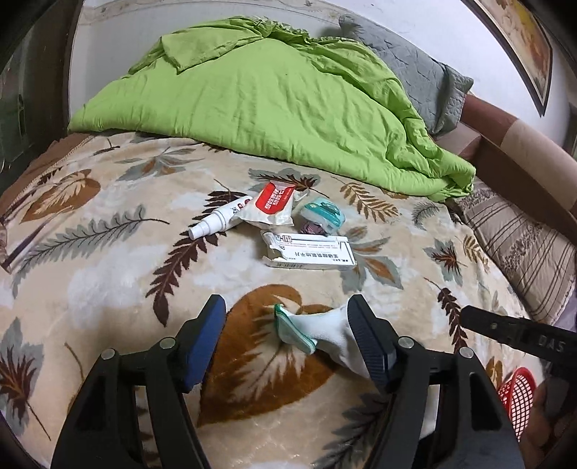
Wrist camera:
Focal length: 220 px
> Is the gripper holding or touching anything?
Its fingers are open around a soft white item with a green end, but it isn't clear whether they're touching it.
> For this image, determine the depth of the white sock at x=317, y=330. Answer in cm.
15.5cm
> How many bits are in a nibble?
Four bits
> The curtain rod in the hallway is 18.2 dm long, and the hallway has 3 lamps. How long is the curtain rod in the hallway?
18.2 dm
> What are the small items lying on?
They are lying on a bed covered with leaf-patterned fabric.
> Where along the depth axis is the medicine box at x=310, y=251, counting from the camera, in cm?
27.1cm
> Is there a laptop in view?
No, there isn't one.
